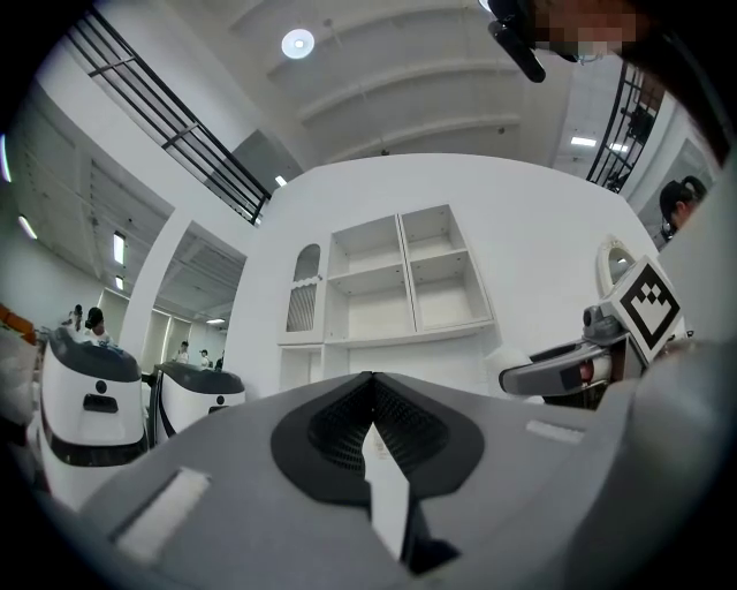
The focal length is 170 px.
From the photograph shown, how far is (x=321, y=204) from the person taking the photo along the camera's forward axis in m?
1.556

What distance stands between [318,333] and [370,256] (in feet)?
1.957

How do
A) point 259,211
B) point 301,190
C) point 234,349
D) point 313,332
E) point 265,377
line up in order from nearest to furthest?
1. point 313,332
2. point 265,377
3. point 234,349
4. point 301,190
5. point 259,211

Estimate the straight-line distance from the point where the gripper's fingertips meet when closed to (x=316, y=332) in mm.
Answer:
689

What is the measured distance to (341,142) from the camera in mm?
3480

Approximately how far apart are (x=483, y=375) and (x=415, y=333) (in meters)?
0.409

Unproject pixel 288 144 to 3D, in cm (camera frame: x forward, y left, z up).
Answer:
(260.6, 163.0, 292.1)

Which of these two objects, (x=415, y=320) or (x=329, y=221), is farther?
(x=329, y=221)

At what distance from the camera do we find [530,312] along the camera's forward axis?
66.1 centimetres

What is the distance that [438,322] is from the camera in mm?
821

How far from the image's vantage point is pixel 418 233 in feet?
3.196

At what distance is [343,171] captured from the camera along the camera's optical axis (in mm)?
1714

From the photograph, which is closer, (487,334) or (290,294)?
(487,334)

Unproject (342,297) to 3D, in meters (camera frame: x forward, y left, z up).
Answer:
(0.960, 0.160, -0.029)

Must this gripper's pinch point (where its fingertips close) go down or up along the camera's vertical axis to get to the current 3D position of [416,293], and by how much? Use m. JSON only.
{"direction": "up", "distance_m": 0.050}

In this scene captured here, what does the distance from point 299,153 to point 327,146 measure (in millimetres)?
1056

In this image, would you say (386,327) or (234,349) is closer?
(386,327)

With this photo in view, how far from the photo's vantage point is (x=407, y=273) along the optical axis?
28.03 inches

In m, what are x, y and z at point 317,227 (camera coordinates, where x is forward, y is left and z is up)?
(1.421, 0.470, 0.567)

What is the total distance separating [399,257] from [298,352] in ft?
2.590

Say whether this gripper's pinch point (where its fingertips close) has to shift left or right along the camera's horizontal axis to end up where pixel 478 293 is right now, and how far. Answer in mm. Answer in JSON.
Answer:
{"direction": "right", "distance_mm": 412}

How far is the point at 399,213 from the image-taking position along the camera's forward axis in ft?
2.793

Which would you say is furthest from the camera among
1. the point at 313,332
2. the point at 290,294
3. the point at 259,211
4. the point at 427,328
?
the point at 259,211

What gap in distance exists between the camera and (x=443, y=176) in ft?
3.826

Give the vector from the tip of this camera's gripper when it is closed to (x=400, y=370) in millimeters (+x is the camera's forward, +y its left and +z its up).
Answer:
(688, -133, -327)

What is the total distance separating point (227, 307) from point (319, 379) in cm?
406.4

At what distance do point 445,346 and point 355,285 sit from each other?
0.545 metres
